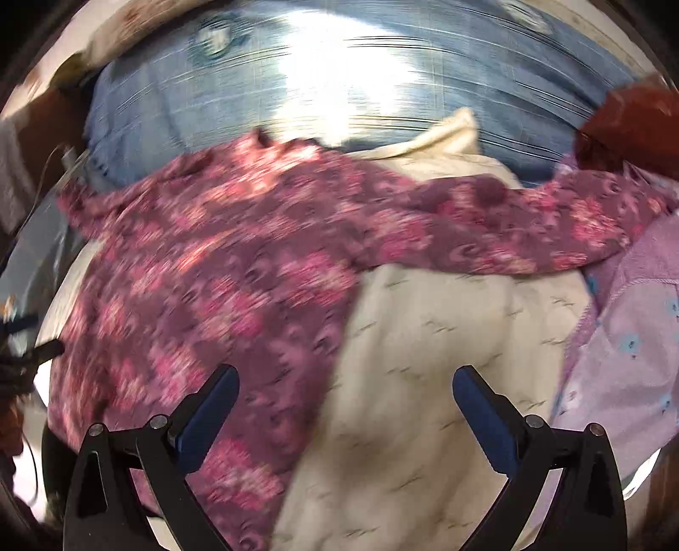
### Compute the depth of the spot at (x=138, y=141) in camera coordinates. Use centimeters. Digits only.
36.4

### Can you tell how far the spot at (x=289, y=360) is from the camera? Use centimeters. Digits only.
17.8

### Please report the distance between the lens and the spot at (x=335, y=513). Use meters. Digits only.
0.115

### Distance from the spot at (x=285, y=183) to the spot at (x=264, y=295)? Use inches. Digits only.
7.0

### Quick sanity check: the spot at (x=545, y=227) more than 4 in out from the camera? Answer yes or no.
Yes

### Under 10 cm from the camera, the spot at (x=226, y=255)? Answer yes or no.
No

